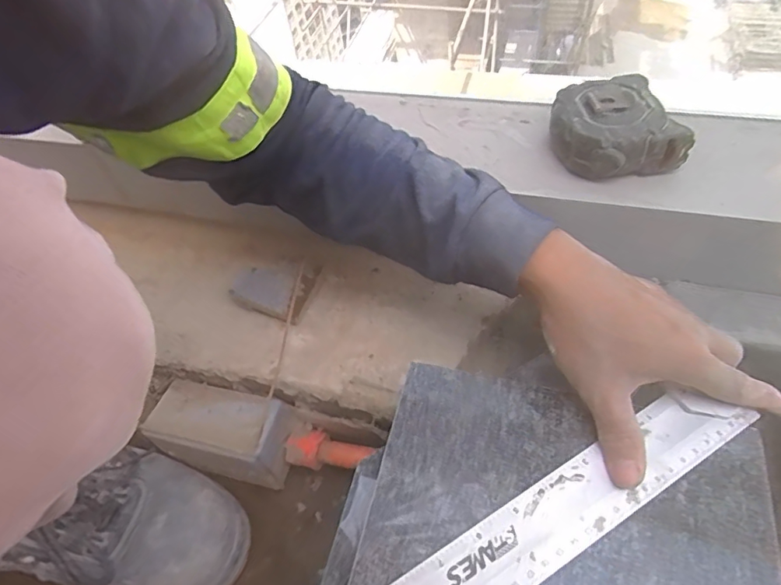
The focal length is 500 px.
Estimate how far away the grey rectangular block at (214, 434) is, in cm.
45.2
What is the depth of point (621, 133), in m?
0.360
